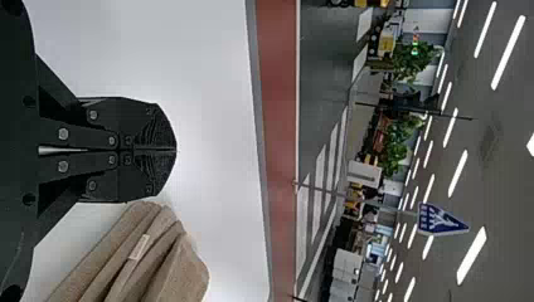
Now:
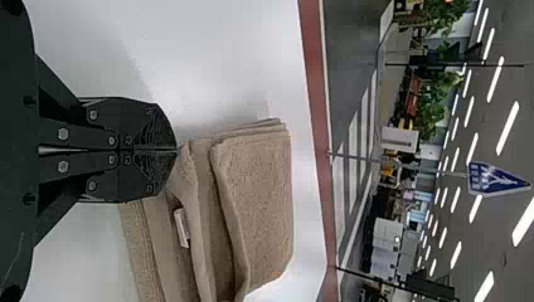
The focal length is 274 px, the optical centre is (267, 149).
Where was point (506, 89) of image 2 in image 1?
[458, 139]
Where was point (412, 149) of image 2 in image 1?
[375, 184]
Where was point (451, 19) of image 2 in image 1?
[416, 69]
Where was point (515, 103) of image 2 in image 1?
[465, 152]
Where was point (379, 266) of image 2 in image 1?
[337, 297]
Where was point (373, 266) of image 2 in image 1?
[331, 297]
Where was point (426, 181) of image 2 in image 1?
[388, 216]
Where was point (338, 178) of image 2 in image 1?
[302, 207]
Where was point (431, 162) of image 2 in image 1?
[393, 198]
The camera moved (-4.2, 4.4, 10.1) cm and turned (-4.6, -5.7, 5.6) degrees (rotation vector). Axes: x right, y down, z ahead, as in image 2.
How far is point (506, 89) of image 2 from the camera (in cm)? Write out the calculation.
In image 1: (458, 139)
Lens distortion: small
With the camera's turn undone = (458, 139) rotated by (4.6, 5.7, -5.6) degrees = (501, 93)
Disparity in x = 501 - 506 = -5 px, too small to triangulate
Estimated depth ≈ 590.2 cm
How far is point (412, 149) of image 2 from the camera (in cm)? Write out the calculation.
In image 1: (375, 184)
Lens distortion: small
With the camera's turn undone = (375, 184) rotated by (4.6, 5.7, -5.6) degrees = (409, 150)
Disparity in x = 409 - 412 = -3 px, too small to triangulate
Estimated depth ≈ 718.8 cm
